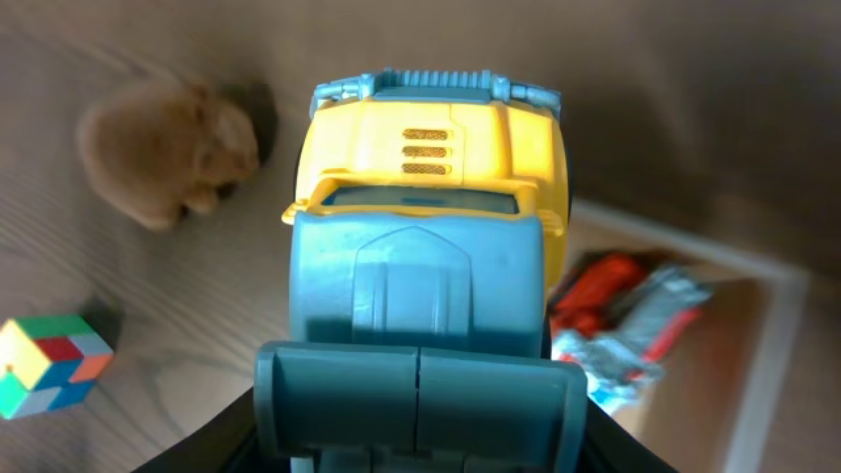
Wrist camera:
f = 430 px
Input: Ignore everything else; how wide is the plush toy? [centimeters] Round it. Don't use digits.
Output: Eleven centimetres
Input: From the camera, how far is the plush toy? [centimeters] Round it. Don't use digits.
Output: Twenty-six centimetres
